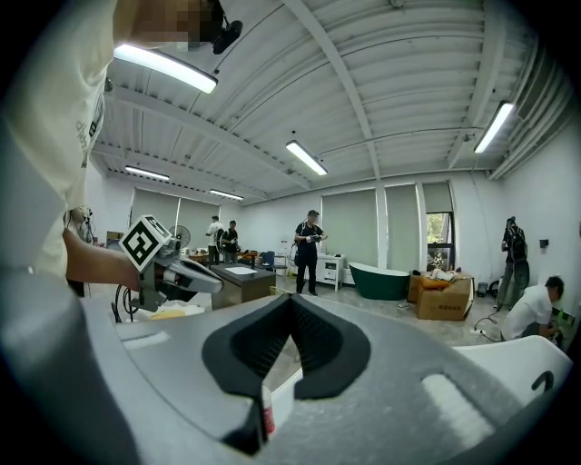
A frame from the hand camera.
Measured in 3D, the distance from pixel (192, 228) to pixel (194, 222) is 23 cm.
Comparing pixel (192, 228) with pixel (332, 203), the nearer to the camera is pixel (332, 203).
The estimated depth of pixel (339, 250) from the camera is 341 cm.
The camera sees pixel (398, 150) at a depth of 193 cm.
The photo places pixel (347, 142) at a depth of 201 cm.
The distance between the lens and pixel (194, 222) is 450 cm.
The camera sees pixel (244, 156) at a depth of 257 cm.
